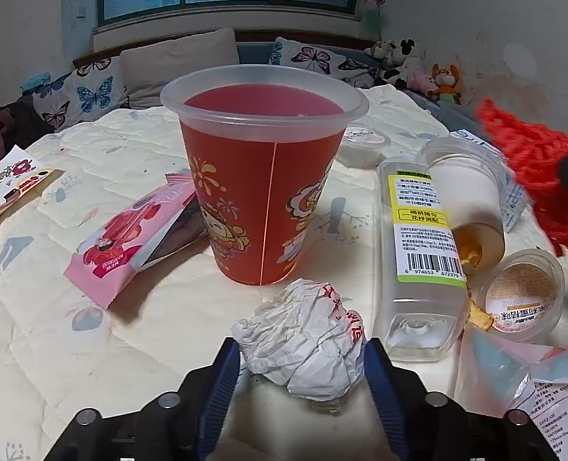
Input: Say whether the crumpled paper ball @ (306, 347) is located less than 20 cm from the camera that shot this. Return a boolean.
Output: true
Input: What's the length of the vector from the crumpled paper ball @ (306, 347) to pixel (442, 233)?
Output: about 9.6 cm
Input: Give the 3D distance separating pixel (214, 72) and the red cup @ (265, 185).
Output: about 8.2 cm
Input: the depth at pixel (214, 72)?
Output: about 14.3 cm
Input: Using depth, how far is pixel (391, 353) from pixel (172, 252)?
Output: about 14.6 cm
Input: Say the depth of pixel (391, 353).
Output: about 14.0 cm
